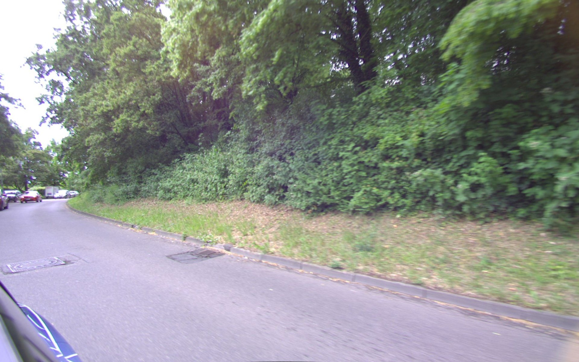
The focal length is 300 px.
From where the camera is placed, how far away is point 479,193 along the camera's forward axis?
206 inches

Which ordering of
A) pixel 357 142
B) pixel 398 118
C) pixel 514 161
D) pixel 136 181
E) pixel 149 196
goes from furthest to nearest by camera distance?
pixel 136 181 > pixel 149 196 > pixel 357 142 > pixel 398 118 > pixel 514 161

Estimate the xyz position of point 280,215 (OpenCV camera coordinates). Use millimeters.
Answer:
(-109, 921, 7946)

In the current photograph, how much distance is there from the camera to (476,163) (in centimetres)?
515

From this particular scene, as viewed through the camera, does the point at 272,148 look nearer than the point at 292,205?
No

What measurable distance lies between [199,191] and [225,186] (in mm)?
1350

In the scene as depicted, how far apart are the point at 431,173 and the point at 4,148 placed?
1773 inches

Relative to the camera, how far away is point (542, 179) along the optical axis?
13.9 feet

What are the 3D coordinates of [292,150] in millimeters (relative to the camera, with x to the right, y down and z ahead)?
(225, -843, 8856)

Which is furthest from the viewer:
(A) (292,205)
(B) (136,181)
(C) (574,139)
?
(B) (136,181)

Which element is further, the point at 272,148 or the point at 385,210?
the point at 272,148

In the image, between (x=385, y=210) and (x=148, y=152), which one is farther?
(x=148, y=152)

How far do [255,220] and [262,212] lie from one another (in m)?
0.48

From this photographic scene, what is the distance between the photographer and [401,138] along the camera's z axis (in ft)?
20.0

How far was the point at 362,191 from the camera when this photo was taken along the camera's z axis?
21.2 feet

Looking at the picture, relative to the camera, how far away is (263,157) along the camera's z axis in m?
10.2

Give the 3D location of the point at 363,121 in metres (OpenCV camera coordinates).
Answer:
(1.85, -1.34, 7.13)

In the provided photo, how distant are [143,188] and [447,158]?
15870 mm

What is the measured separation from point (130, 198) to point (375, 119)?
1553cm

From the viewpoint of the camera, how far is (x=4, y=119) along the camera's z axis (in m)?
33.2

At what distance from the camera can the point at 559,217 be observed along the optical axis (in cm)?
460

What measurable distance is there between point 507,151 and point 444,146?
1.06 meters

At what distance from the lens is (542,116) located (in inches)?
183
